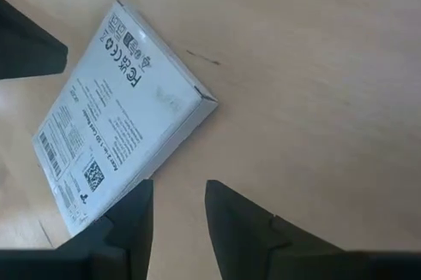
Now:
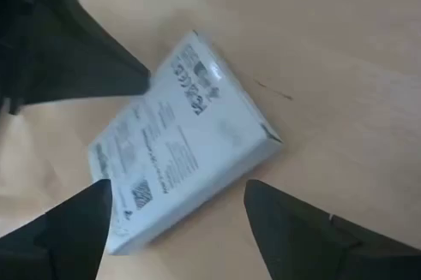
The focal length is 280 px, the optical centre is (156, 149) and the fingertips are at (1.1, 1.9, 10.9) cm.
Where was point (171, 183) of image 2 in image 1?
[119, 160]
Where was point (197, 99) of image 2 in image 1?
[131, 71]
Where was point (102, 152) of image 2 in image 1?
[47, 140]
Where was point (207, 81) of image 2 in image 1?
[139, 52]
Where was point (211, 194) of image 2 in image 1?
[159, 164]
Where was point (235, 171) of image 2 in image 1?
[177, 137]
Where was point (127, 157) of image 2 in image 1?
[73, 141]
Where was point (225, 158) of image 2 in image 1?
[166, 126]
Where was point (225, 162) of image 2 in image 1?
[167, 129]
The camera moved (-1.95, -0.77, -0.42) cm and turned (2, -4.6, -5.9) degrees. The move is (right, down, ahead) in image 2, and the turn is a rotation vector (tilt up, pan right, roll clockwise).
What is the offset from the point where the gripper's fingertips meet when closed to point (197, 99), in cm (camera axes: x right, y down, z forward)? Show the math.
Same point in image 1: (131, 71)
Lens distortion: small
Without the rotation = (131, 71) rotated by (-2, 4.6, 5.9) degrees = (161, 81)
Shift in x = 161 - 197 = -36 px
Pixels from centre = 161 - 156 = 5 px
Depth = (focal length * move right - pixels from centre * move ahead) / shift = (280 * (-1.95) - 5 * (-0.42)) / (-36) = (-546 - (-2.1)) / (-36) = -543.9 / (-36) = 15.1 cm
Right of the camera = (x - centre x) * depth / focal length = (197 - 156) * 15.1 / 280 = 2.2 cm
Down from the camera = (y - centre y) * depth / focal length = (99 - 149) * 15.1 / 280 = -2.7 cm
Offset = (right, down, depth) - fingertips = (2.2, -2.7, 15.1) - (1.1, 1.9, 10.9) = (1.1, -4.6, 4.2) cm
Would the fingertips close on that exact spot? no
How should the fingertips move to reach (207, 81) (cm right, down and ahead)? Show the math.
Same point in image 1: (139, 52)
Lens distortion: small
Without the rotation = (139, 52) rotated by (-2, 4.6, 5.9) degrees = (171, 63)
Shift in x = 171 - 207 = -36 px
Pixels from centre = 171 - 156 = 15 px
Depth = (focal length * move right - pixels from centre * move ahead) / shift = (280 * (-1.95) - 15 * (-0.42)) / (-36) = (-546 - (-6.3)) / (-36) = -539.7 / (-36) = 15.0 cm
Right of the camera = (x - centre x) * depth / focal length = (207 - 156) * 15.0 / 280 = 2.7 cm
Down from the camera = (y - centre y) * depth / focal length = (81 - 149) * 15.0 / 280 = -3.6 cm
Offset = (right, down, depth) - fingertips = (2.7, -3.6, 15.0) - (1.1, 1.9, 10.9) = (1.6, -5.5, 4.1) cm
Would the fingertips close on that exact spot? no
